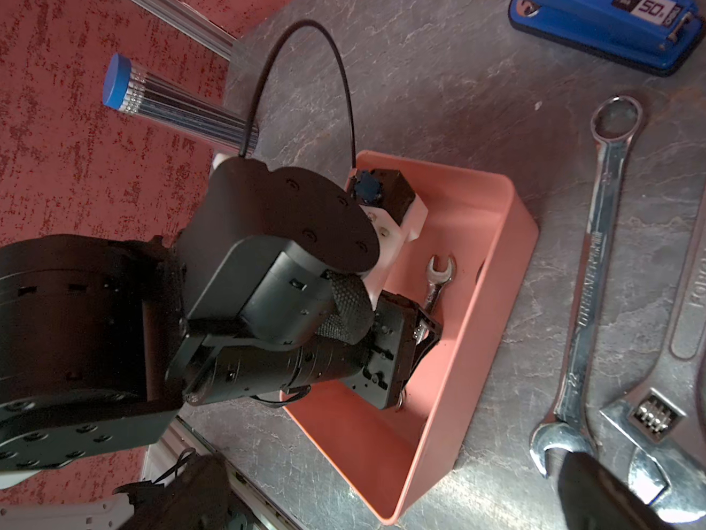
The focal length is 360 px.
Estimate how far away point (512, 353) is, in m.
0.29
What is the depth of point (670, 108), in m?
0.25
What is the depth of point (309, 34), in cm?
56.4
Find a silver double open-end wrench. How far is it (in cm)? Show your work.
Location: (563, 432)
Opposite edges: (563, 449), (612, 98)
Span in pixels = sqrt((612 - 563)^2 + (449 - 98)^2) = 354 px
Actual span: about 24.3 cm
Depth = focal length * actual span / span in pixels = 360 * 24.3 / 354 = 24.7 cm
